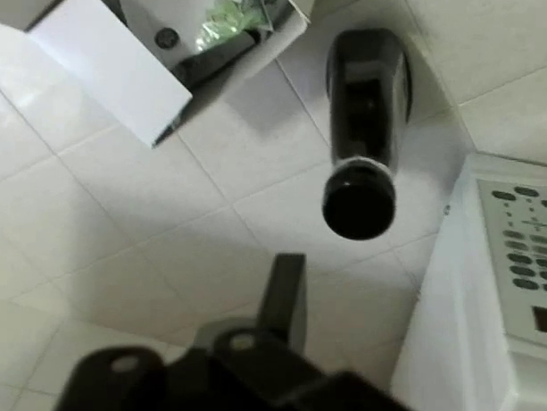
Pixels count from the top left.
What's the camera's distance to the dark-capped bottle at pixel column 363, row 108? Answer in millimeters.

404 mm

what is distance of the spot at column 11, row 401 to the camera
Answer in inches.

24.7 in

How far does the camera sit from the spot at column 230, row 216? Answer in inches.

23.8 in

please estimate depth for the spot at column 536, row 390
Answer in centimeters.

31.5 cm

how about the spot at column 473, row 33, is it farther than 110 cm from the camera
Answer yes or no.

No

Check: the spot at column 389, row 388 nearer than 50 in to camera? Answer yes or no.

Yes

